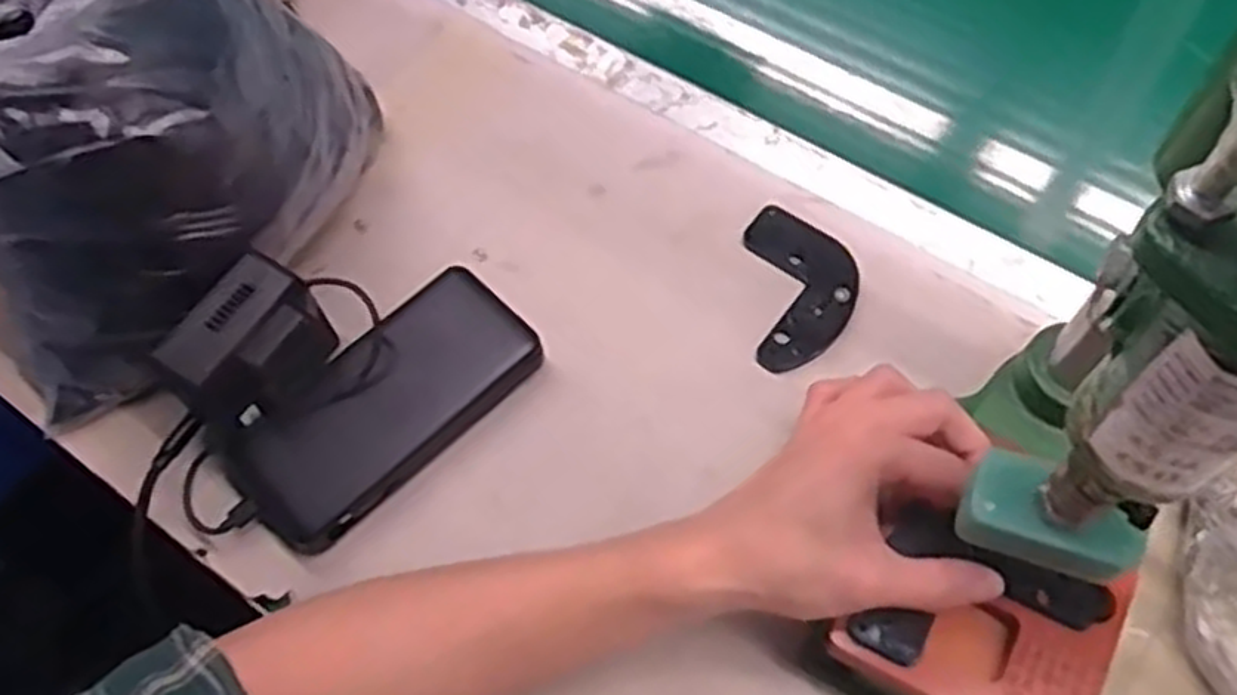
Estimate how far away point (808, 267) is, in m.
0.550
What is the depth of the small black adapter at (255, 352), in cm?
50.2
